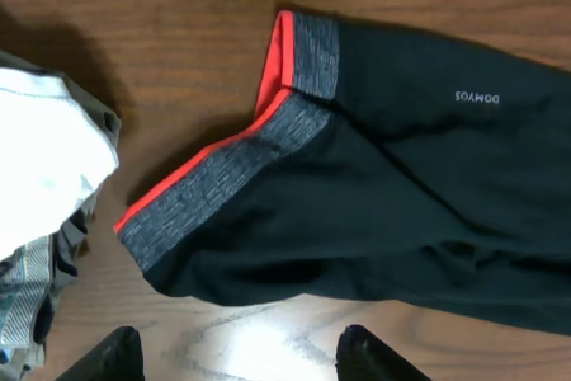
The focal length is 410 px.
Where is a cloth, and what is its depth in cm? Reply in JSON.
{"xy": [425, 182], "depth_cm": 33.5}
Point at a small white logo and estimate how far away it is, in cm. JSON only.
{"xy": [465, 97], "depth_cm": 35.5}
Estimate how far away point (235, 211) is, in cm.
30.8
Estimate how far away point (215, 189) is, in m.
0.306
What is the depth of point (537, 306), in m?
0.368
